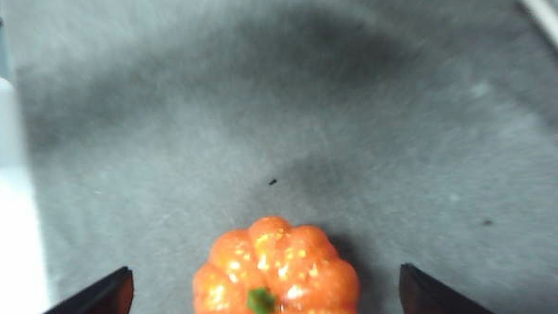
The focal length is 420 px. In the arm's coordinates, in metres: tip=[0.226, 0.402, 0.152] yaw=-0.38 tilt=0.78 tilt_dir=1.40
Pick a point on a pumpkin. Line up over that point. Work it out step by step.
Pumpkin: pixel (275, 305)
Spot straight below the gripper: (297, 303)
Offset right in the image ~ -0.010 m
Offset up in the image ~ 0.000 m
Image right, in the arm's axes = (cos(yaw), sin(yaw)) = (cos(-0.38), sin(-0.38)) = (0.929, -0.371)
Image up, in the arm's axes = (-sin(yaw), cos(yaw)) = (0.371, 0.929)
Move = offset right * image right + offset up * image up = -0.010 * (0.929, -0.371) + 0.000 * (0.371, 0.929) = (-0.009, 0.004) m
Goal = tip + move = (0.226, 0.402) + (-0.009, 0.004) = (0.217, 0.406) m
Length of the move = sqrt((-0.009)**2 + 0.004**2) = 0.010 m
Already lined up (within 0.02 m)? 0.010 < 0.02, so yes
